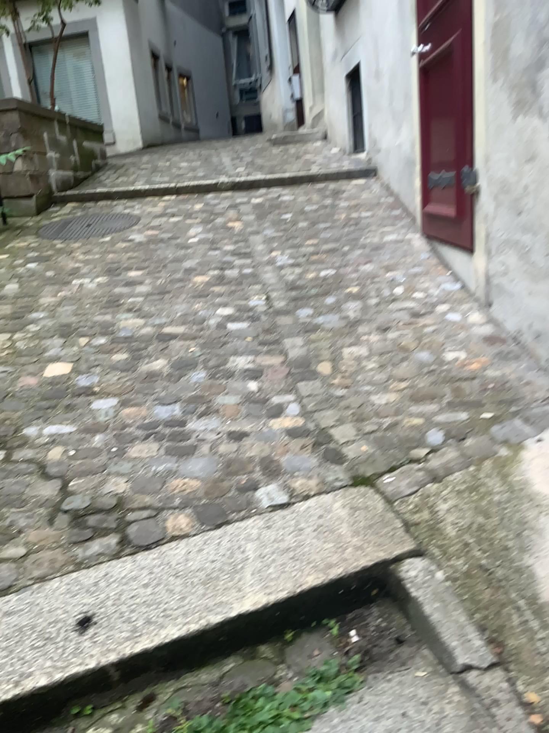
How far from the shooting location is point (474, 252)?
2461 mm

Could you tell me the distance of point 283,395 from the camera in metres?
2.25

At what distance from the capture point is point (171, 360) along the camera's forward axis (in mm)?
2523

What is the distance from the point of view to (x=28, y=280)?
11.4 feet

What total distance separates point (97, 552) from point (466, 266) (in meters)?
1.89

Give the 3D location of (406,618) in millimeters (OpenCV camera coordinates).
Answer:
(296, 579, 1354)

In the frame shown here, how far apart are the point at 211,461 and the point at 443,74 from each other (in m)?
2.02

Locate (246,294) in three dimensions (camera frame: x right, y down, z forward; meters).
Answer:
(-0.14, -0.33, 3.14)

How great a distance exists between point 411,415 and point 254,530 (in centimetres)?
72

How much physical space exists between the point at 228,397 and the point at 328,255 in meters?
1.65

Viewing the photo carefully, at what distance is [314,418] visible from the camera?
2.10 metres

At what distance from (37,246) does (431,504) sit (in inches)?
137

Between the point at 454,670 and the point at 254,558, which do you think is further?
the point at 254,558

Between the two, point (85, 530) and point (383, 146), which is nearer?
point (85, 530)

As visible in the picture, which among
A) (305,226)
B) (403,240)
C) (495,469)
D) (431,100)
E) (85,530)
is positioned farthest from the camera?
(305,226)

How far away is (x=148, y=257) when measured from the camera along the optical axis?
12.5 feet

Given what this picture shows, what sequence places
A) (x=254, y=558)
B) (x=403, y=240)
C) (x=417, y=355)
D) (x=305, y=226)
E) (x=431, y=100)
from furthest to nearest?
1. (x=305, y=226)
2. (x=403, y=240)
3. (x=431, y=100)
4. (x=417, y=355)
5. (x=254, y=558)

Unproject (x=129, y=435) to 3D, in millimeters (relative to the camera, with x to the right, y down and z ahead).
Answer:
(-489, 259, 2051)

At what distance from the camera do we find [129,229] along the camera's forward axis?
451 centimetres

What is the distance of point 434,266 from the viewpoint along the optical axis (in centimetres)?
321

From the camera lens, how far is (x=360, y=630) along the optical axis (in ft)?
4.58

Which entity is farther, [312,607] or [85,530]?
[85,530]

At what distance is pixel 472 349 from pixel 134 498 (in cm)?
138
